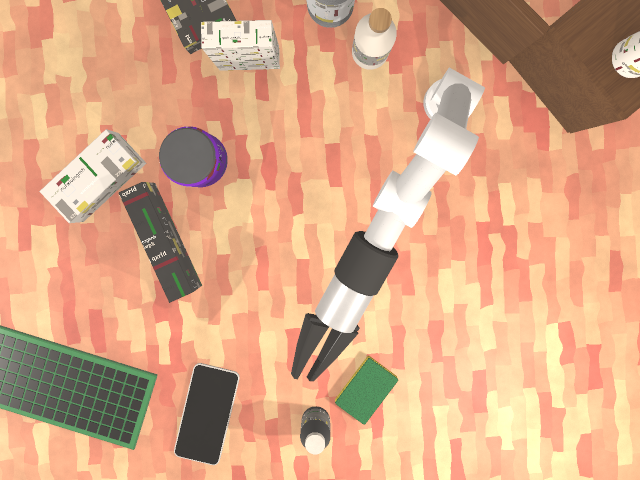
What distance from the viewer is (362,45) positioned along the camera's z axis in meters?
1.146

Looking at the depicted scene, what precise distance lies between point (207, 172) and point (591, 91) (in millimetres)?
551

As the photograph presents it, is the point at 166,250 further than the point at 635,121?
No

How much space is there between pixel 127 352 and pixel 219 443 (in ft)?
0.703

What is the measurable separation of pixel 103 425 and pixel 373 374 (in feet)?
1.483

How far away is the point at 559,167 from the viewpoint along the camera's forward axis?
1300 millimetres

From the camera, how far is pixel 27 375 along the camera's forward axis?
4.278ft

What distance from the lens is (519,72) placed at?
128.6cm

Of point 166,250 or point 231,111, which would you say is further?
point 231,111

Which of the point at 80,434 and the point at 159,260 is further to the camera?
the point at 80,434

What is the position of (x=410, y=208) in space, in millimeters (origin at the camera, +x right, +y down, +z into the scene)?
(119, -41, 1046)

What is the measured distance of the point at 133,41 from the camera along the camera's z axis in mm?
1291

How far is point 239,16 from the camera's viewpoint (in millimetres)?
1288

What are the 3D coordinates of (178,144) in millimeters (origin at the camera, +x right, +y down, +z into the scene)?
(-207, -140, 1164)

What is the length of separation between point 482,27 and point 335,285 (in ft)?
1.539

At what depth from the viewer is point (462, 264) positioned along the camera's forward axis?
1.309 m

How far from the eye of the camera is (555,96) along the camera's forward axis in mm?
1221
